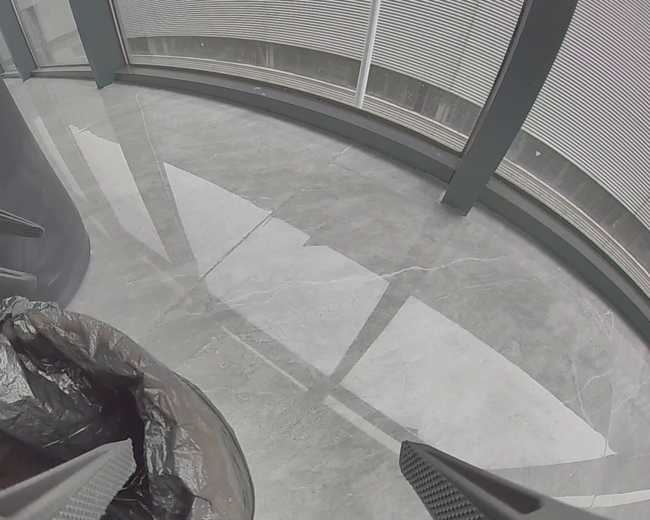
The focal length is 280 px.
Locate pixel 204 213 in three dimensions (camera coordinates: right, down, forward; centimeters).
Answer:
(-23.3, -9.8, 53.1)

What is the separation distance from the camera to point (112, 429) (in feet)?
0.52

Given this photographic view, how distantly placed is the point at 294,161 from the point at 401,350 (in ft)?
1.60

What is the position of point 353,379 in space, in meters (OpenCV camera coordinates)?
(0.044, 0.163, 0.378)

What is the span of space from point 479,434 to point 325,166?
0.61 m

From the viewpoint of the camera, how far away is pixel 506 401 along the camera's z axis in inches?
15.42

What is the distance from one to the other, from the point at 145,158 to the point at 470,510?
83.0 centimetres

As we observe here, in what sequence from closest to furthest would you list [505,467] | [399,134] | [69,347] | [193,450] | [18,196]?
[193,450] → [69,347] → [18,196] → [505,467] → [399,134]

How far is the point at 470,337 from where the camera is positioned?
1.481 feet

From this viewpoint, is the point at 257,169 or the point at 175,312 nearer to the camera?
the point at 175,312

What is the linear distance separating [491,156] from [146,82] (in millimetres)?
1246

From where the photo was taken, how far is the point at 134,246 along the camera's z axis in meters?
0.46

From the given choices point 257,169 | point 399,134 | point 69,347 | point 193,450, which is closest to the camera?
point 193,450

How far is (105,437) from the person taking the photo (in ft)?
0.50

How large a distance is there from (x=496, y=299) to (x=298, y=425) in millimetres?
425

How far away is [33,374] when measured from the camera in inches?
4.57

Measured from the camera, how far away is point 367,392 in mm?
369

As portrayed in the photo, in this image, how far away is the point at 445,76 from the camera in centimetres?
62.0

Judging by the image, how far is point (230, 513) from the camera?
9.4 centimetres

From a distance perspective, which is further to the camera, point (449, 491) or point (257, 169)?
point (257, 169)

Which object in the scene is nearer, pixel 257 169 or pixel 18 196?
pixel 18 196

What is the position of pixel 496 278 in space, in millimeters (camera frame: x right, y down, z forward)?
(344, 27, 545)

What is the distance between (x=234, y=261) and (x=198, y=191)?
0.703 ft
